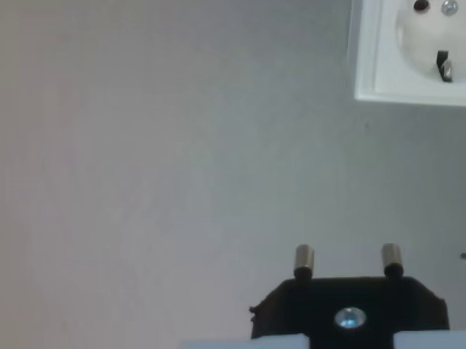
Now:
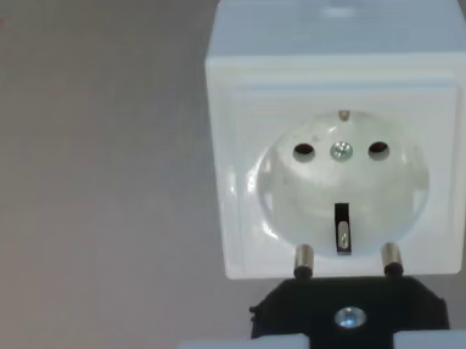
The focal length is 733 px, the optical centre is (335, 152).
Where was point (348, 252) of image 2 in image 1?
[450, 81]
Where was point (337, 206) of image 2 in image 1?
[439, 52]
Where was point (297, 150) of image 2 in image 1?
[416, 5]
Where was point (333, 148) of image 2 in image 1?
[444, 5]
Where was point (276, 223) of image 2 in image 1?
[402, 51]
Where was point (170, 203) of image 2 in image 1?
[293, 60]
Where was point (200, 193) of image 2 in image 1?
[317, 54]
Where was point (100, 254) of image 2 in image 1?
[231, 99]
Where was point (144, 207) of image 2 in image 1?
[272, 61]
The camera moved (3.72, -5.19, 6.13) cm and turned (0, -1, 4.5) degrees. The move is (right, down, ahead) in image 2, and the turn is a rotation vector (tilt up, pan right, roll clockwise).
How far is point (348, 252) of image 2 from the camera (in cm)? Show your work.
In image 1: (450, 81)
Lens distortion: small
With the camera's turn undone = (450, 81) rotated by (0, 1, -4.5) degrees = (457, 71)
Parallax in y = 71 - 252 = -181 px
Pixels from centre = 71 - 152 = -81 px
Depth = (focal length * move down - pixels from centre * move ahead) / parallax = (733 * (-5.19) - (-81) * 6.13) / (-181) = (-3804.27 - (-496.53)) / (-181) = -3307.74 / (-181) = 18.3 cm
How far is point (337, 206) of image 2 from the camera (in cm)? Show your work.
In image 1: (439, 52)
Lens distortion: small
With the camera's turn undone = (439, 52) rotated by (0, 1, -4.5) degrees = (444, 43)
Parallax in y = 43 - 206 = -163 px
Pixels from centre = 43 - 152 = -109 px
Depth = (focal length * move down - pixels from centre * move ahead) / parallax = (733 * (-5.19) - (-109) * 6.13) / (-163) = (-3804.27 - (-668.17)) / (-163) = -3136.1 / (-163) = 19.2 cm
